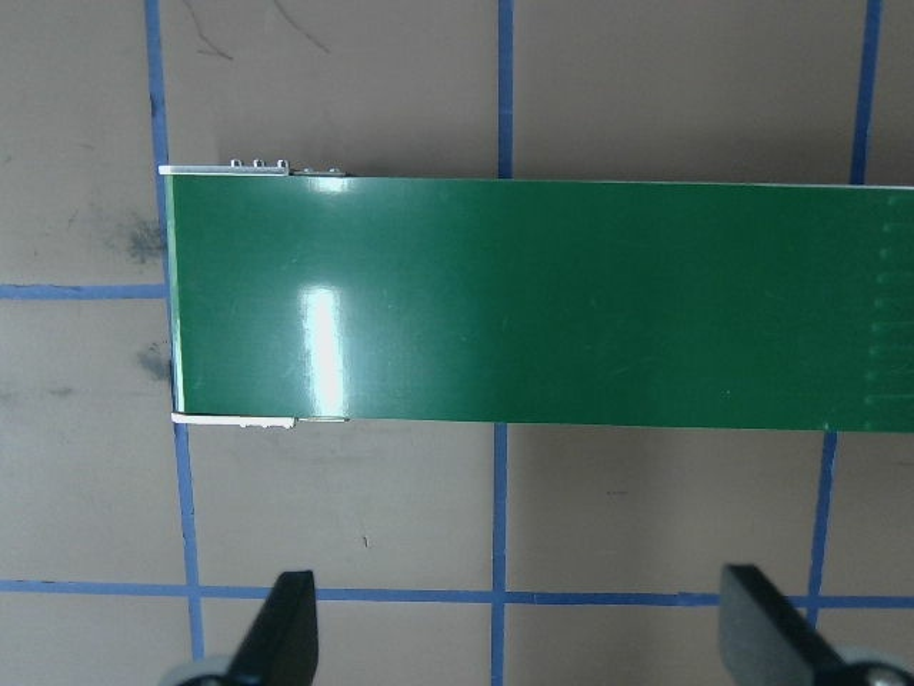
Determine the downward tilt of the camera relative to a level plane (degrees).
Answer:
~80 degrees.
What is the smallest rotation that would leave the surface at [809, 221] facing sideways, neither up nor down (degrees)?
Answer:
~89 degrees.
